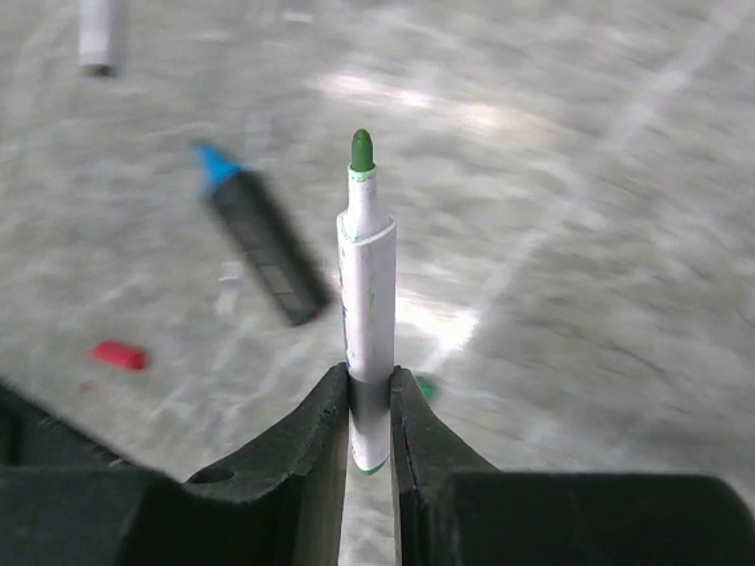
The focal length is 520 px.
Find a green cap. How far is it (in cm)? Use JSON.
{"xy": [361, 142], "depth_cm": 9.7}
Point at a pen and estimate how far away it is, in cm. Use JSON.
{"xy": [365, 226], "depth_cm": 10.5}
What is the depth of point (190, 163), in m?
0.260
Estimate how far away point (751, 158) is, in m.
0.167
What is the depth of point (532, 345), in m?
0.205
